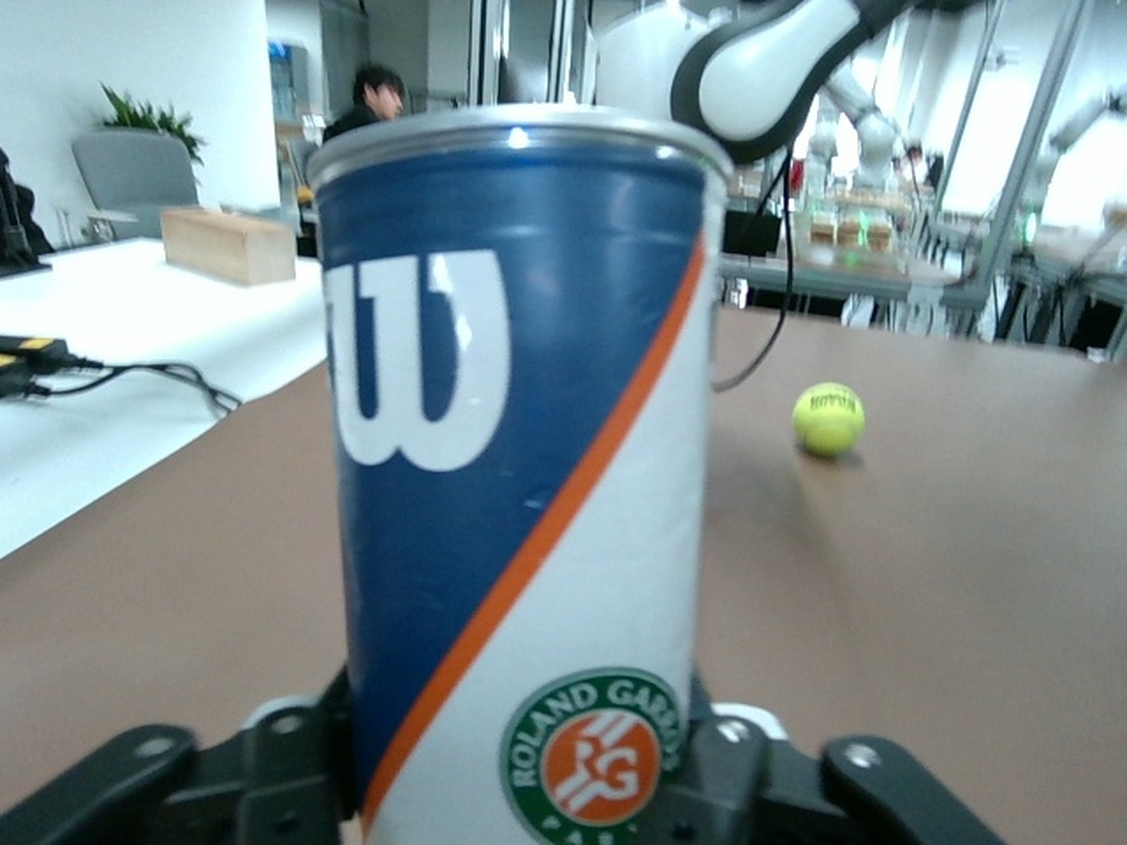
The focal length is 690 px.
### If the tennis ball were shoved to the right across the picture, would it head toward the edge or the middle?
the edge

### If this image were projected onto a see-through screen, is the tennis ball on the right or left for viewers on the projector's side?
right

